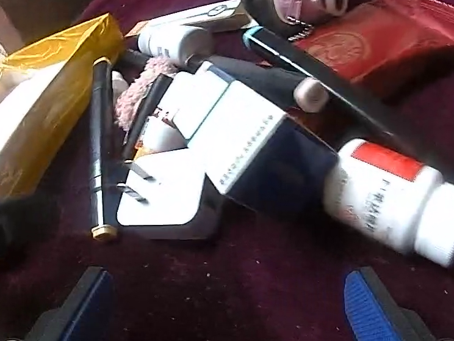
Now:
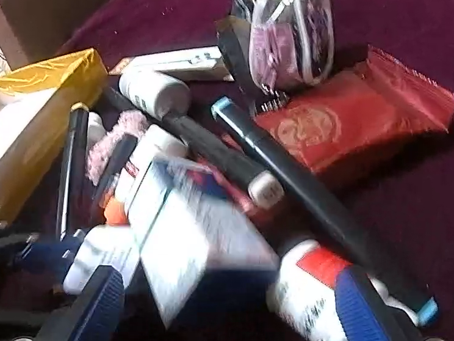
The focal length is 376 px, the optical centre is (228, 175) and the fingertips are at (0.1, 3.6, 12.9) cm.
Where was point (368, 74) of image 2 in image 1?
[385, 6]
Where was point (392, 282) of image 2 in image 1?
[448, 170]
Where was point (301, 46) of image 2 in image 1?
out of view
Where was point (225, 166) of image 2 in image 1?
[264, 83]
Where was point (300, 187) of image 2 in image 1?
[342, 94]
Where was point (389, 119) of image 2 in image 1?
[412, 39]
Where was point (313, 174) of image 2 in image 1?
[352, 84]
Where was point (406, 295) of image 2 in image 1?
out of view
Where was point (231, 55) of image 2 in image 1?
out of view
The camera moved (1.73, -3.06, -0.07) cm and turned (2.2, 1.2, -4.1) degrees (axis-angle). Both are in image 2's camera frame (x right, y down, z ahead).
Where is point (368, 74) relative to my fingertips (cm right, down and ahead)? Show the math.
Same point in image 1: (385, 6)
Lens distortion: too large to triangulate
Depth by eye ≈ 21.4 cm
Right of the camera ≈ 8.6 cm
Down from the camera ≈ -6.2 cm
From the fingertips = (right, down, depth) - fingertips = (8.6, -6.2, 21.4) - (0.1, 3.6, 12.9) = (8.5, -9.8, 8.5) cm
Would the fingertips close on that exact spot? no
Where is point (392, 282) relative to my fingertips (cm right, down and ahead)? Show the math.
Same point in image 1: (448, 170)
Lens distortion: too large to triangulate
Depth by eye ≈ 12.6 cm
Right of the camera ≈ 6.1 cm
Down from the camera ≈ 4.0 cm
From the fingertips = (right, down, depth) - fingertips = (6.1, 4.0, 12.6) - (0.1, 3.6, 12.9) = (6.0, 0.4, -0.3) cm
Would the fingertips close on that exact spot? no
